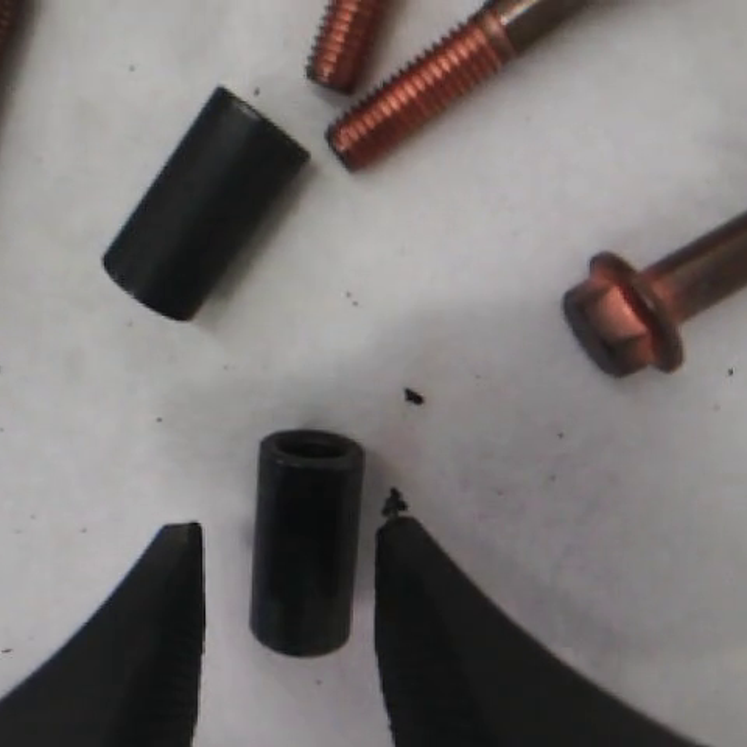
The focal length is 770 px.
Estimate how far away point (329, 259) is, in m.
0.133
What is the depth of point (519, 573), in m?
0.140
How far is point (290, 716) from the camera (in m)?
0.150
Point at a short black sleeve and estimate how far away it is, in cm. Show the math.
Pixel: (305, 561)
Opposite edges: (298, 655), (314, 430)
Span in the image = √((314 - 298)² + (655 - 430)²) = 226 px
Real span ≈ 3.7 cm
Distance = focal length × real span / span in the image = 770 × 3.7 / 226 = 12.6 cm
